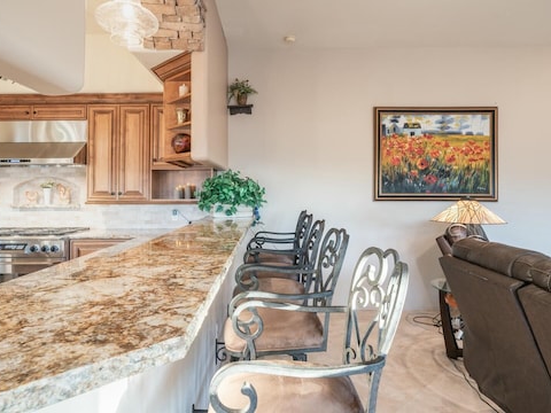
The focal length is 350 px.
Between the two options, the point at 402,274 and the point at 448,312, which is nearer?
the point at 402,274

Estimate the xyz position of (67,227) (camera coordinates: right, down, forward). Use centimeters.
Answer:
(-235, 24, 408)

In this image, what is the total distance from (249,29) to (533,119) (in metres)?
3.17

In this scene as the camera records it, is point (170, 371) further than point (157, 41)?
No

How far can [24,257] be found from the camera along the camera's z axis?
11.4 feet

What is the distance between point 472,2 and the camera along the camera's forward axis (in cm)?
291

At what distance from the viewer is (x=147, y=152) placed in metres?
3.86

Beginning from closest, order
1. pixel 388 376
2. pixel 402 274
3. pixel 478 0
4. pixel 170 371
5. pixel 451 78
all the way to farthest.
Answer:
pixel 402 274 < pixel 170 371 < pixel 388 376 < pixel 478 0 < pixel 451 78

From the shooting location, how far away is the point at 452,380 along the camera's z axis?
2.30 metres

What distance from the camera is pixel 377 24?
3313 mm

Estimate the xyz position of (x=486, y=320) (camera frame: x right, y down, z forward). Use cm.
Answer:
(110, 60, 175)

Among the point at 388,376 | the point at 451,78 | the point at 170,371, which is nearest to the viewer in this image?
the point at 170,371

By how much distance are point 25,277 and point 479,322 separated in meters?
2.05

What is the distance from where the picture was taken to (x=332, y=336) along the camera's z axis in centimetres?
306

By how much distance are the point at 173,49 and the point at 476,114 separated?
313 centimetres

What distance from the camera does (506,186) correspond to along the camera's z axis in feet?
12.0

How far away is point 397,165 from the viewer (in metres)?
3.74

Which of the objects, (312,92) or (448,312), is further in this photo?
(312,92)

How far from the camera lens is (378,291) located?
118 centimetres

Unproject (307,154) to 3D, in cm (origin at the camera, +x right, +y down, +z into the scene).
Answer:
(36, -58, 384)

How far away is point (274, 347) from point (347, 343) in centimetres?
31

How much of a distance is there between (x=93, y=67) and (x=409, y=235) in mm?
3964

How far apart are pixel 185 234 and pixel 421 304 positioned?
9.53 ft
